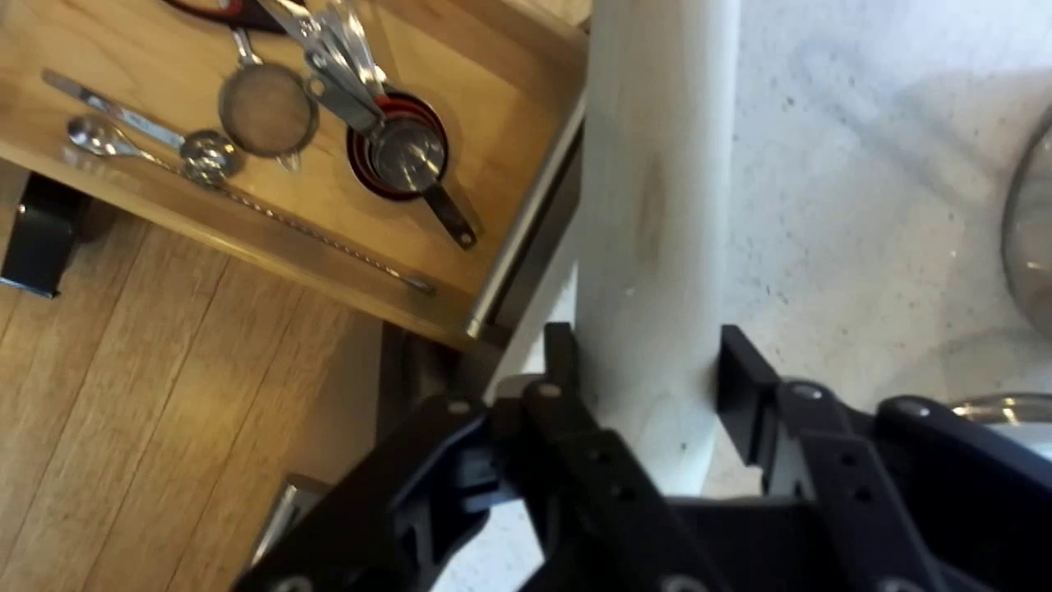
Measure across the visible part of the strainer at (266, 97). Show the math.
Physical size ≈ 7.8 cm
Opposite edges: (245, 151), (280, 65)
Size in pixels = √((280 − 245)² + (151 − 65)²) = 93 px
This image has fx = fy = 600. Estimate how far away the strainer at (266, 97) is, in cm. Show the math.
Distance = focal length × physical size / size in pixels = 600 × 7.8 / 93 = 50.3 cm
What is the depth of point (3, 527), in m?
1.147
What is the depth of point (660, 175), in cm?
14.3
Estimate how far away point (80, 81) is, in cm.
47.4
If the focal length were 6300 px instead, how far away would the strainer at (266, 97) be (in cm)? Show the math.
Distance = focal length × physical size / size in pixels = 6300 × 7.8 / 93 = 528.4 cm
